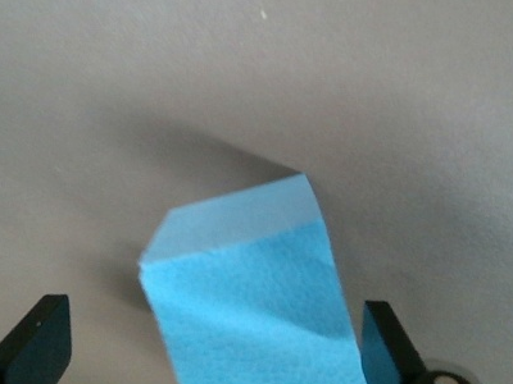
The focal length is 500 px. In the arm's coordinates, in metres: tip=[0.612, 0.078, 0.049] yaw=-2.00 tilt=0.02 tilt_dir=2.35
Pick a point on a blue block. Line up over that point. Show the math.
Blue block: at (239, 275)
Where the gripper would land: (216, 328)
Error right in the image ≈ 0.008 m
Error up in the image ≈ 0.025 m
Image right, in the arm's axes = (cos(yaw), sin(yaw)) = (cos(-2.00), sin(-2.00)) = (-0.416, -0.909)
Image up, in the arm's axes = (-sin(yaw), cos(yaw)) = (0.909, -0.416)
Move = error right × image right + error up × image up = 0.008 × (-0.416, -0.909) + 0.025 × (0.909, -0.416) = (0.019, -0.018) m
Target = tip + move = (0.612, 0.078) + (0.019, -0.018) = (0.631, 0.060) m
Length of the move = √(0.019² + (-0.018)²) = 0.026 m
Lined up before moving (within 0.02 m)? 0.026 ≥ 0.02, so no
